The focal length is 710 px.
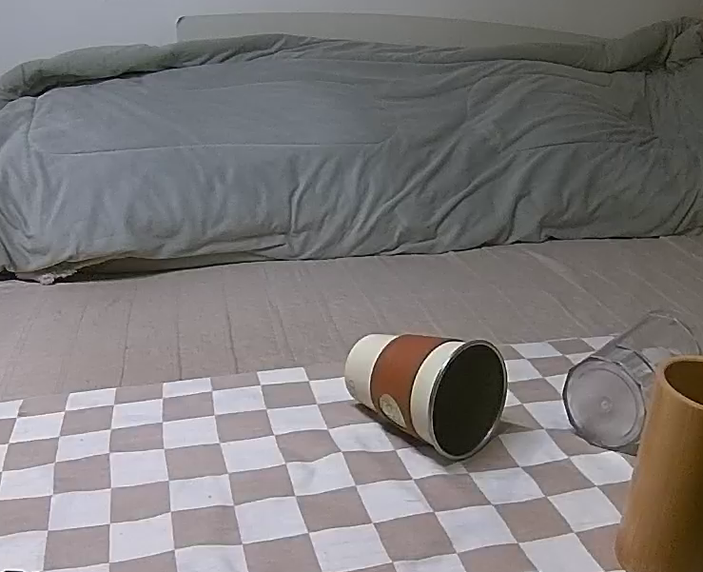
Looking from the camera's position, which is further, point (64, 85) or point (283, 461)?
point (64, 85)

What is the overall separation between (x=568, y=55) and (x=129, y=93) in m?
0.975

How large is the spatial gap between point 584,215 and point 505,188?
162mm

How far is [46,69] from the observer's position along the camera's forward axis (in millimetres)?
1223

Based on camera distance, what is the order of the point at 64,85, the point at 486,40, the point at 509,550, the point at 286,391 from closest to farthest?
the point at 509,550 → the point at 286,391 → the point at 64,85 → the point at 486,40

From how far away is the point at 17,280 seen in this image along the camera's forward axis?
3.426ft

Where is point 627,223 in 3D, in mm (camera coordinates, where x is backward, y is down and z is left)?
(-1294, -135, -532)

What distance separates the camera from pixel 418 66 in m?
1.409

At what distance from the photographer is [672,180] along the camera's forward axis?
1.327 metres

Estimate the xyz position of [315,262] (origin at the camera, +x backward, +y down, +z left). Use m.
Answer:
(-1.142, -0.038, 0.058)

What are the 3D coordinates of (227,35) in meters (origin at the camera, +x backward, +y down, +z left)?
(-1.397, -0.528, 0.242)

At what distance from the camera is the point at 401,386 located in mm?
469

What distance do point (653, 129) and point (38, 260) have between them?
1296 mm

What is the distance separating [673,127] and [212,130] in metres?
1.032

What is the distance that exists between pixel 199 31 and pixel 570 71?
0.801 meters

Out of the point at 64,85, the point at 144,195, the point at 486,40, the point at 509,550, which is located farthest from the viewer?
the point at 486,40

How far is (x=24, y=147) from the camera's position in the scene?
1056 millimetres

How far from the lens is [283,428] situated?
0.511m

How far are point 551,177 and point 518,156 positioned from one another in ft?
0.233

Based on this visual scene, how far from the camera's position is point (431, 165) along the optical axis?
1235 millimetres

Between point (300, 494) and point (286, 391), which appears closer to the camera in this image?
point (300, 494)

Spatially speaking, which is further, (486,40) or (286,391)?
(486,40)

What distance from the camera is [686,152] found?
1377 millimetres
